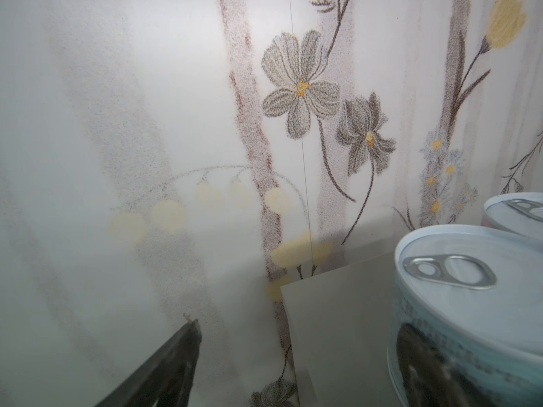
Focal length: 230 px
less depth (the spot at pixel [334, 280] vs the spot at pixel [148, 87]): the spot at pixel [334, 280]
the spot at pixel [103, 360] depth estimate: 275 mm
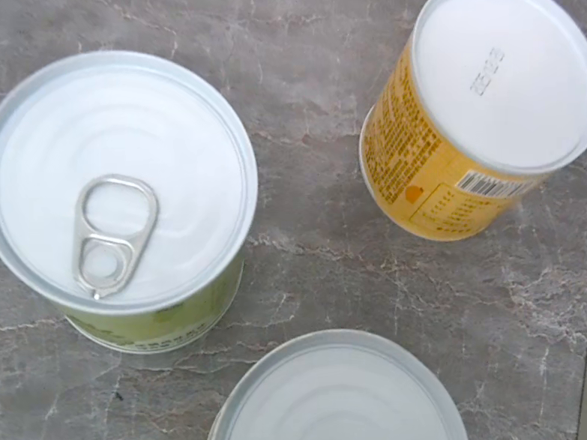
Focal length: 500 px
less depth (the spot at pixel [238, 163] vs the spot at pixel [578, 187]): the spot at pixel [238, 163]
the spot at pixel [453, 73] depth estimate: 184 mm
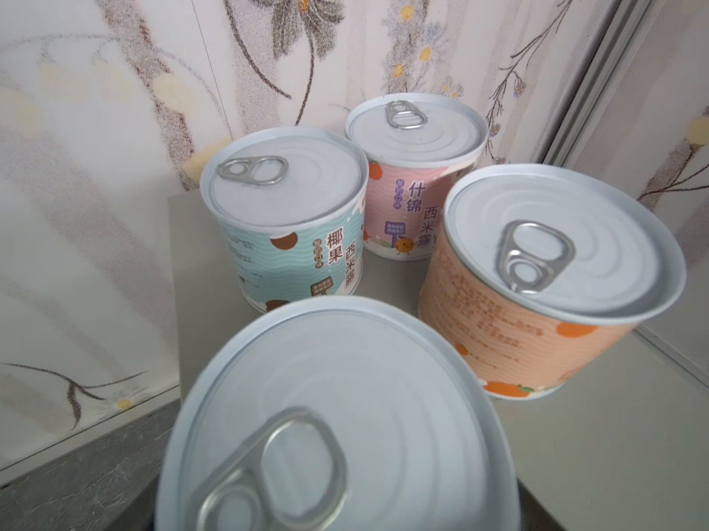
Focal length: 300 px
less depth (the spot at pixel [586, 77] vs the spot at pixel [251, 107]): the spot at pixel [251, 107]
the spot at pixel [331, 48] depth estimate: 311 mm
